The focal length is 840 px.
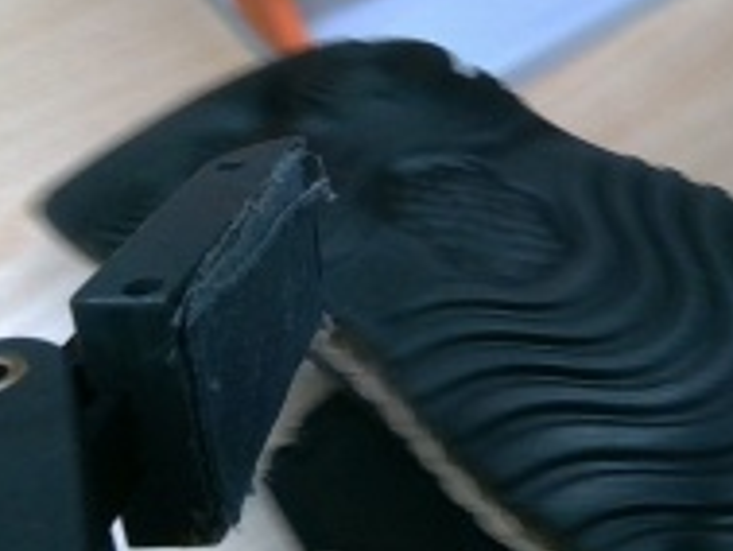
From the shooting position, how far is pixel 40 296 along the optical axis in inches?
9.21

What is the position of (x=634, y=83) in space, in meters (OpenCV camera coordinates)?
(0.086, -0.062, 0.260)

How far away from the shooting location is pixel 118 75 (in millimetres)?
272

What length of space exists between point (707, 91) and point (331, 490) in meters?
0.17

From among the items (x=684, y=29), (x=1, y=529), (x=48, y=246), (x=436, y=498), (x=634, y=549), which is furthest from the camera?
(x=684, y=29)

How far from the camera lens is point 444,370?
16.0cm

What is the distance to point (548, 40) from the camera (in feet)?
0.84

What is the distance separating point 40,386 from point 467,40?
0.21m

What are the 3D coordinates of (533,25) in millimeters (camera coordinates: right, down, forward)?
(54, -81, 263)

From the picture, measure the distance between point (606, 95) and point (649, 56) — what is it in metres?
0.02

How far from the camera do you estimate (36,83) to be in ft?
0.89

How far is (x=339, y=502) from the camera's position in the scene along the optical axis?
0.618 feet

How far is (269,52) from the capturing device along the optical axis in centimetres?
27.3

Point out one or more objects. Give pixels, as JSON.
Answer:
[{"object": "upturned black sandal", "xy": [564, 351]}]

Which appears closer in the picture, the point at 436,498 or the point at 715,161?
the point at 436,498

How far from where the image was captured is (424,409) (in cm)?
15.8

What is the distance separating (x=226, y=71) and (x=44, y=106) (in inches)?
2.06

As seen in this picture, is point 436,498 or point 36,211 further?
point 36,211
